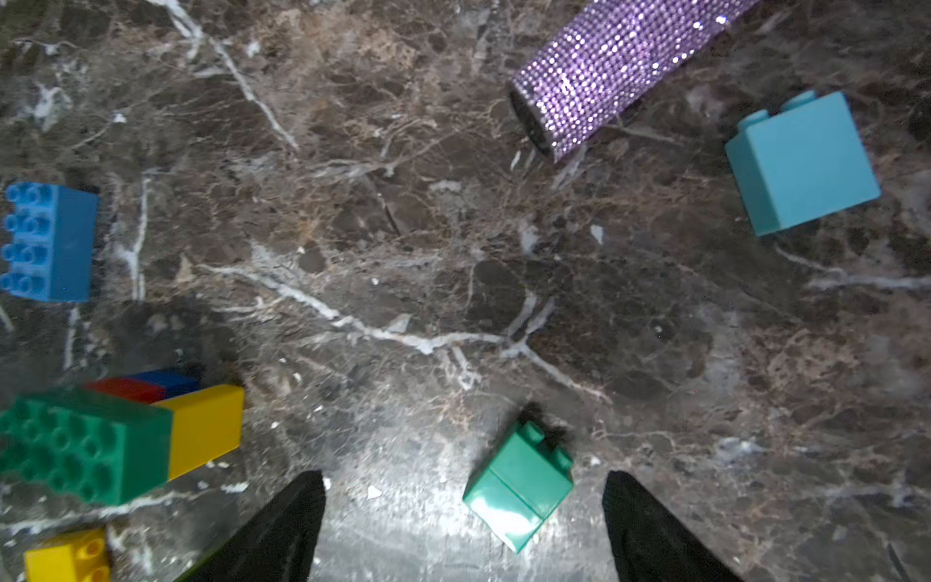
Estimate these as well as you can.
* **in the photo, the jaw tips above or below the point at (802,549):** above
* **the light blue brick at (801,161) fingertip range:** 16.3 centimeters
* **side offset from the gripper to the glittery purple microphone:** right 5.5 centimeters
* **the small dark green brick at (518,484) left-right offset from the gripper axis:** right 2.4 centimeters
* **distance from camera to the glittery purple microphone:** 11.6 centimeters
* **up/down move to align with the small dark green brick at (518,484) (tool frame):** down 4.3 centimeters
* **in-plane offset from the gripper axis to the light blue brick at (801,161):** right 12.6 centimeters / up 7.6 centimeters
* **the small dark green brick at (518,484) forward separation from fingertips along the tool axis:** 3.1 centimeters
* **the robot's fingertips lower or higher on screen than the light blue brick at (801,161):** lower
